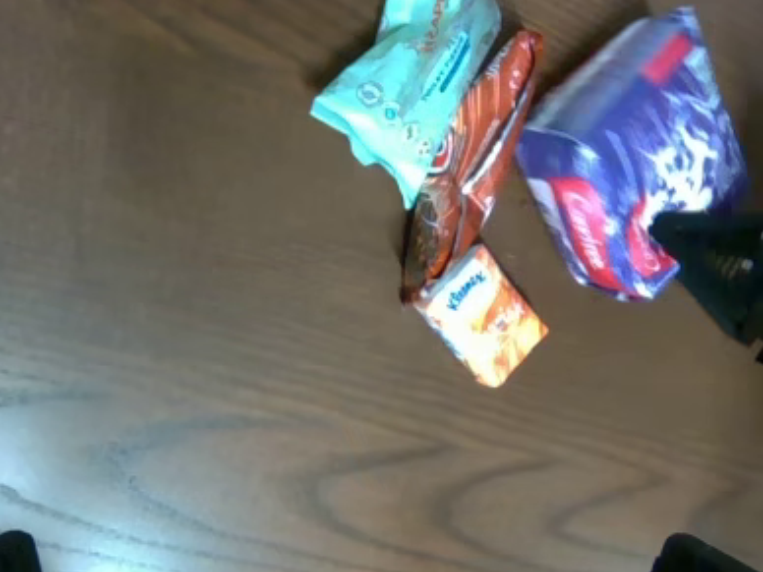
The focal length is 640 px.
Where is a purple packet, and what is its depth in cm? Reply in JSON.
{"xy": [628, 148], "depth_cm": 36.0}
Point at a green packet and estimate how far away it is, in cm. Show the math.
Position in the image: (392, 97)
Edges: (362, 55), (458, 105)
Apparent span = √((458 - 362)² + (105 - 55)²) = 108 px
Physical span ≈ 5.8 cm
Distance from the camera = focal length × physical span / apparent span = 640 × 5.8 / 108 = 34.4 cm
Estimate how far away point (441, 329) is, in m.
0.374
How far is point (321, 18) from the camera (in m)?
0.349
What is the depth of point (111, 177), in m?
0.323
